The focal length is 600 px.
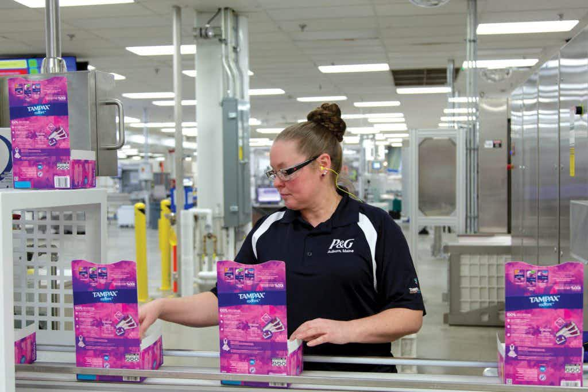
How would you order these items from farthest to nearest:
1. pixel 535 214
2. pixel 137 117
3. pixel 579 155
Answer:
pixel 137 117 > pixel 535 214 > pixel 579 155

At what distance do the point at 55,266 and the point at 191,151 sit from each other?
25.7m

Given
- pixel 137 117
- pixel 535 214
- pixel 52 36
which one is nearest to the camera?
pixel 52 36

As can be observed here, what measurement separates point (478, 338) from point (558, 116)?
8.12 ft

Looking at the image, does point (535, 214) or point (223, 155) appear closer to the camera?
point (535, 214)

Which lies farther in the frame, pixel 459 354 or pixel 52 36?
pixel 459 354

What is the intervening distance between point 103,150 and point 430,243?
1237cm

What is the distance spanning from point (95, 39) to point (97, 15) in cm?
125

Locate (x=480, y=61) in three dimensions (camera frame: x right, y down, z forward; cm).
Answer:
(292, -211, 938)

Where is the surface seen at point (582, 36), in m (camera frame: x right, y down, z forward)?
(1.64, -0.91, 3.41)

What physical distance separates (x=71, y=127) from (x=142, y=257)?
5.80 meters

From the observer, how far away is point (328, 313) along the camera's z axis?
181 cm

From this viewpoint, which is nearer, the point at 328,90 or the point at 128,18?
the point at 128,18

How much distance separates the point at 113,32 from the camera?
7.52 m

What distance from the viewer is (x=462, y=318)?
612cm

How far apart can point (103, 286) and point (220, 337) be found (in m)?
0.29

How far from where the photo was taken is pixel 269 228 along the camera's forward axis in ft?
6.41

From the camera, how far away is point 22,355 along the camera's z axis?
1538 millimetres

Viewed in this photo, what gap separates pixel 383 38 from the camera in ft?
26.2

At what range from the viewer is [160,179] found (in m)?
18.5

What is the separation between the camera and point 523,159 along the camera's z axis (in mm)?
5309

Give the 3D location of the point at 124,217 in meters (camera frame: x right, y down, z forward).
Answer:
(-5.07, 0.64, 17.92)

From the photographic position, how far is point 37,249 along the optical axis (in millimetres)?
1693
